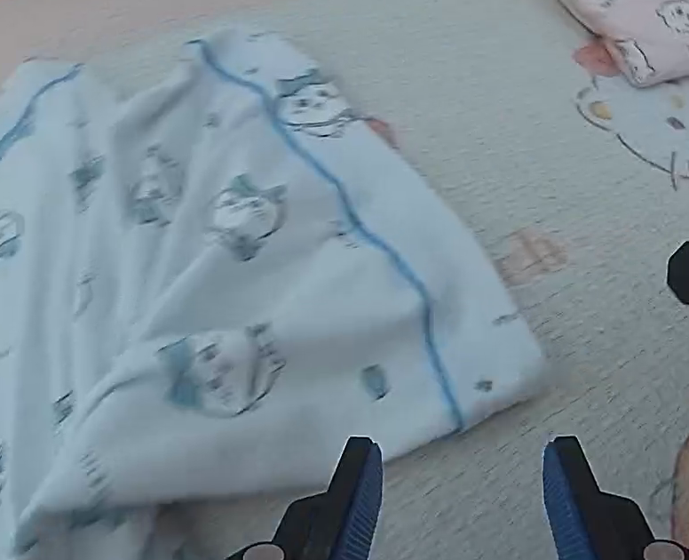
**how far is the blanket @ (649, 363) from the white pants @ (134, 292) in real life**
18.5 cm

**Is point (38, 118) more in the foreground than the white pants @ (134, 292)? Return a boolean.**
false

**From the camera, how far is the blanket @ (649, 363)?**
17.3 cm

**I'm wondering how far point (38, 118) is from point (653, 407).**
29.1 cm

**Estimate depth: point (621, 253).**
19.6 cm

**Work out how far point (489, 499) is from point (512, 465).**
1.3 cm

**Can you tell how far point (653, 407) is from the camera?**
16.5 cm

